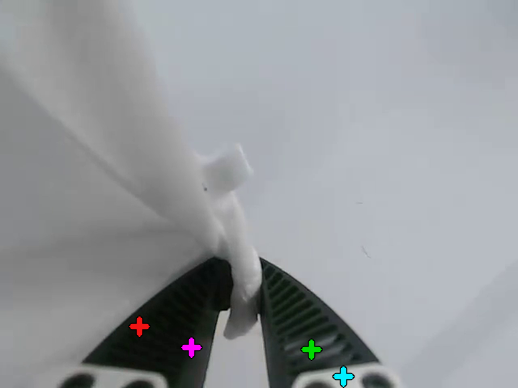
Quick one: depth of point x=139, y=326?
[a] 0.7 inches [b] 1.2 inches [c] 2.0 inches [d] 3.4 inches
d
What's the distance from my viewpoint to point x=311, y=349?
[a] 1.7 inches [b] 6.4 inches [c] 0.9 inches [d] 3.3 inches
d
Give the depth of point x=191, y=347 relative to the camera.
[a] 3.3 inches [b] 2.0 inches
a
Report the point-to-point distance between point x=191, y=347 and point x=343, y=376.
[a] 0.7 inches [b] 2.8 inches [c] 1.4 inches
c
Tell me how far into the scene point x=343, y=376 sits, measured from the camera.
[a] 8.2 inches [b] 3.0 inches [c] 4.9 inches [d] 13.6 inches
b
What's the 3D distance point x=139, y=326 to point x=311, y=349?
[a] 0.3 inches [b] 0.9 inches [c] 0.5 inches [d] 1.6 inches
d
